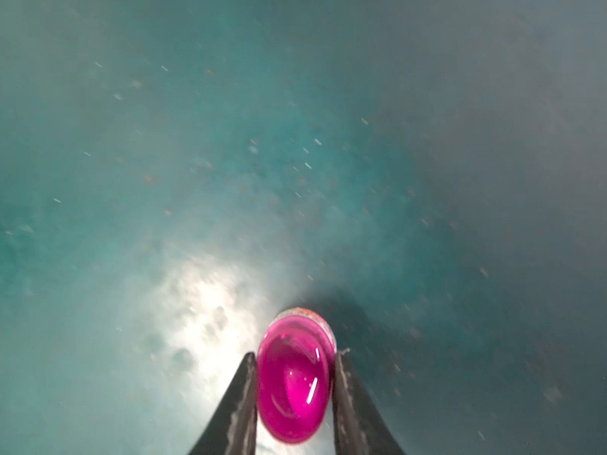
Comparing the spot at pixel (194,333) with the spot at pixel (272,409), the nearer to the camera is the spot at pixel (272,409).
In camera coordinates, the spot at pixel (133,368) has a depth of 12 cm.
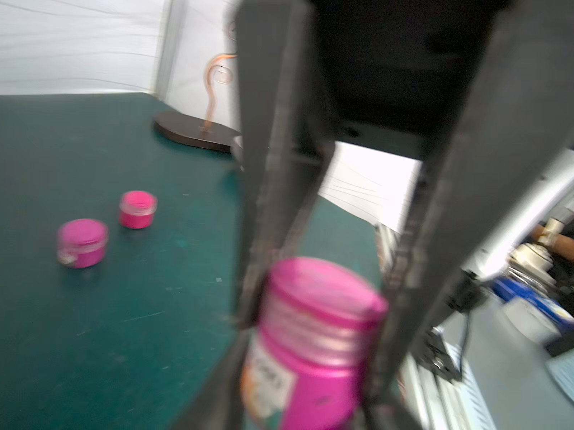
Comparing the spot at pixel (365,239) with the spot at pixel (213,177), the nearer to the camera is the spot at pixel (213,177).
In camera coordinates, the spot at pixel (190,368) has a depth of 23 cm.
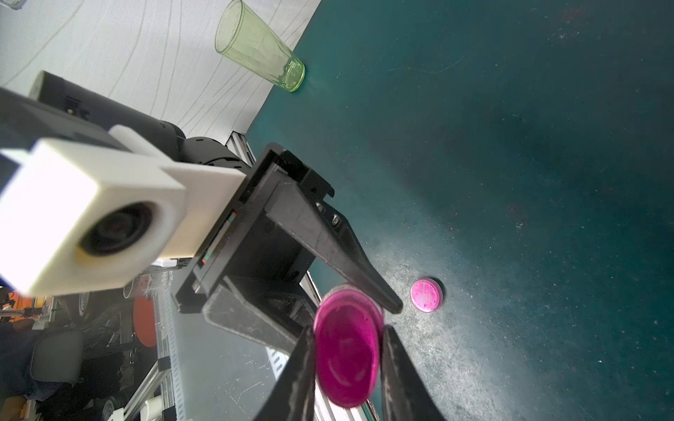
Comparing the spot at pixel (385,132) with the spot at pixel (207,380), the nearer to the camera is the spot at pixel (385,132).
In camera coordinates, the spot at pixel (424,15) has a depth of 33 cm.
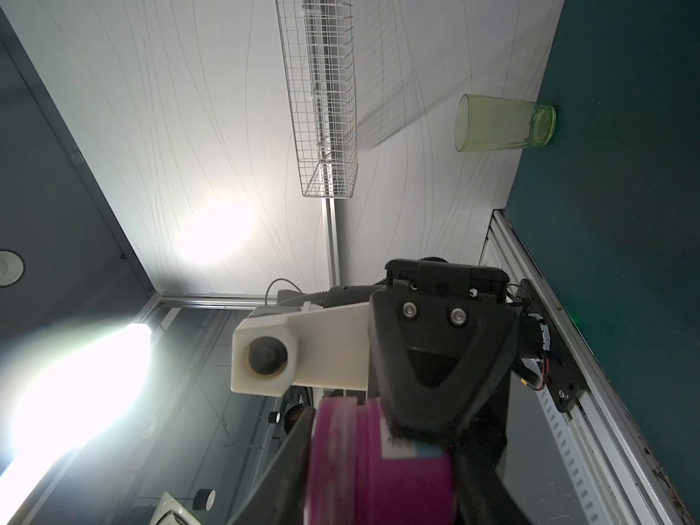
Comparing the spot at pixel (327,36) with the spot at pixel (670,495), the nearer to the camera is the spot at pixel (670,495).
In camera coordinates, the spot at pixel (73,50) has a depth of 65 cm.
